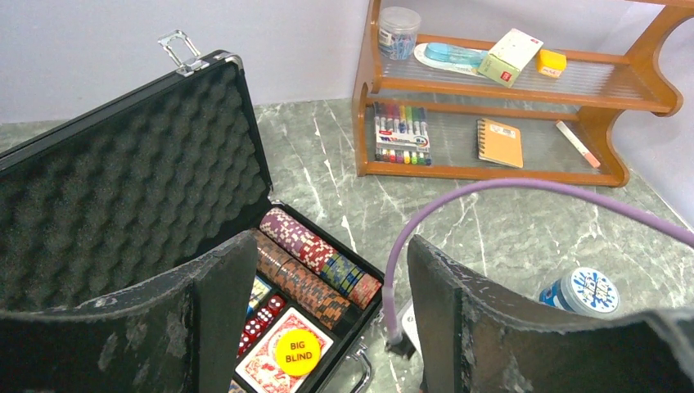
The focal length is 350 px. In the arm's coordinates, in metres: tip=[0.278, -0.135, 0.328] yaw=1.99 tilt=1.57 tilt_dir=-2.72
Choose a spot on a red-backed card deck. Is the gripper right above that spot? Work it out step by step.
Red-backed card deck: at (259, 370)
Spot straight below the gripper: (299, 389)
Offset right in the picture ≈ -0.046 m
Offset up in the picture ≈ 0.012 m
Picture right, in the arm's axes = (cos(yaw), sin(yaw)) = (cos(1.99), sin(1.99)) = (-0.407, 0.913)
Picture up, in the arm's axes = (-sin(yaw), cos(yaw)) = (-0.913, -0.407)
Move = offset right * picture right + offset up * picture up = -0.046 * (-0.407, 0.913) + 0.012 * (-0.913, -0.407) = (0.008, -0.047) m
Goal = tip + move = (0.278, -0.135) + (0.008, -0.047) = (0.286, -0.182) m
Distance to move = sqrt(0.008^2 + (-0.047)^2) = 0.048 m
Lined up (within 0.02 m)? 0.048 >= 0.02, so no
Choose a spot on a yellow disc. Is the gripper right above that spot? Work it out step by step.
Yellow disc: at (297, 352)
Spot straight below the gripper: (299, 389)
Offset right in the picture ≈ -0.006 m
Offset up in the picture ≈ 0.030 m
Picture right, in the arm's axes = (cos(yaw), sin(yaw)) = (cos(1.99), sin(1.99)) = (-0.407, 0.913)
Picture up, in the arm's axes = (-sin(yaw), cos(yaw)) = (-0.913, -0.407)
Move = offset right * picture right + offset up * picture up = -0.006 * (-0.407, 0.913) + 0.030 * (-0.913, -0.407) = (-0.025, -0.018) m
Goal = tip + move = (0.278, -0.135) + (-0.025, -0.018) = (0.253, -0.153) m
Distance to move = sqrt((-0.025)^2 + (-0.018)^2) = 0.031 m
Lined up (within 0.02 m)? 0.031 >= 0.02, so no
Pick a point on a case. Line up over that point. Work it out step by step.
Case: at (138, 184)
Spot straight below the gripper: (299, 389)
Offset right in the picture ≈ -0.175 m
Offset up in the picture ≈ 0.139 m
Picture right, in the arm's axes = (cos(yaw), sin(yaw)) = (cos(1.99), sin(1.99)) = (-0.407, 0.913)
Picture up, in the arm's axes = (-sin(yaw), cos(yaw)) = (-0.913, -0.407)
Move = offset right * picture right + offset up * picture up = -0.175 * (-0.407, 0.913) + 0.139 * (-0.913, -0.407) = (-0.056, -0.216) m
Goal = tip + move = (0.278, -0.135) + (-0.056, -0.216) = (0.222, -0.351) m
Distance to move = sqrt((-0.056)^2 + (-0.216)^2) = 0.223 m
Already lined up (within 0.02 m)? 0.223 >= 0.02, so no
